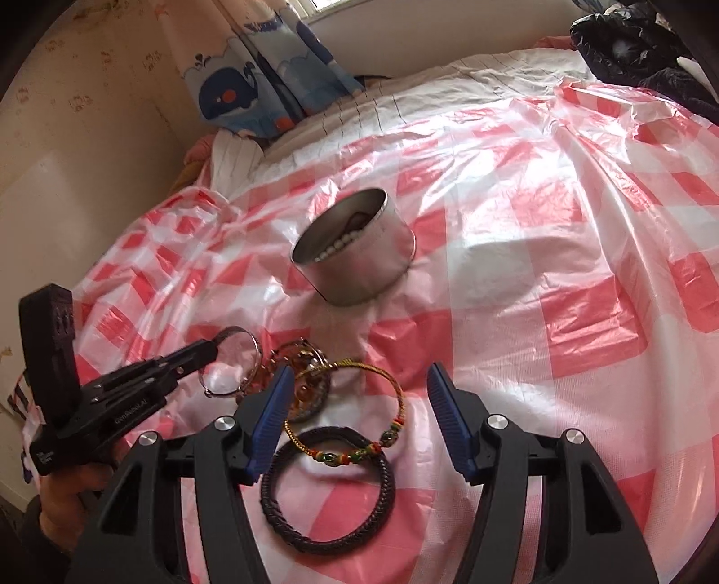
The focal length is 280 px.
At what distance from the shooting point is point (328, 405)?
0.554 ft

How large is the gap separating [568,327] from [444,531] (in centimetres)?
11.6

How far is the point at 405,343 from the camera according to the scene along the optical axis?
166 millimetres

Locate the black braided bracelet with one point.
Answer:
[328,490]

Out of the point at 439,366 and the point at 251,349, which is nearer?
the point at 439,366

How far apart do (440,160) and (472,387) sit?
0.901 ft

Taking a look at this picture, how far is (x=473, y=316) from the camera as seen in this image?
0.497ft

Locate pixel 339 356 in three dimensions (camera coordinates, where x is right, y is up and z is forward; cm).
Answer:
(-1.5, -3.8, 18.7)

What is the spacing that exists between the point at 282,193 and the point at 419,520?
0.521 meters

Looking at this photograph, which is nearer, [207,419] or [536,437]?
[536,437]

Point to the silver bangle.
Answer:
(232,369)

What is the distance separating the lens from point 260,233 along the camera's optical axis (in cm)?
34.3

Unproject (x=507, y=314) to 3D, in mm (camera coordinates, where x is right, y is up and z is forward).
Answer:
(82, -8, 140)

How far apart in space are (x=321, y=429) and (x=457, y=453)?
9.6cm

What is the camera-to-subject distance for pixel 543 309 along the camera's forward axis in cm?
13.0

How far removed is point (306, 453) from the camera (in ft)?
0.443

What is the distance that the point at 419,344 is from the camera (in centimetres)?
16.1

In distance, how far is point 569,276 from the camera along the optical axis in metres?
0.130

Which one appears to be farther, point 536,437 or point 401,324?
point 401,324
